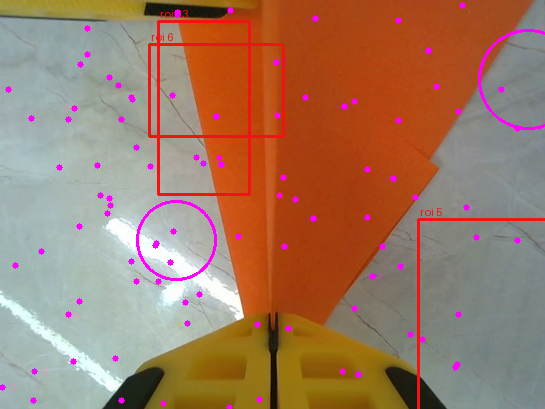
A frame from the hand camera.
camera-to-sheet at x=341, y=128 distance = 10.1 centimeters.
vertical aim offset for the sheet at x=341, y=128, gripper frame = 4.9 centimeters up.
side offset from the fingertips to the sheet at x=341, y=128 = 2.0 centimeters right.
